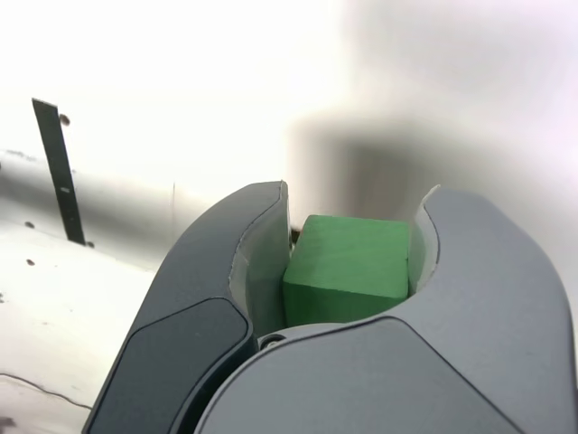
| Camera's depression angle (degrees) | 50 |
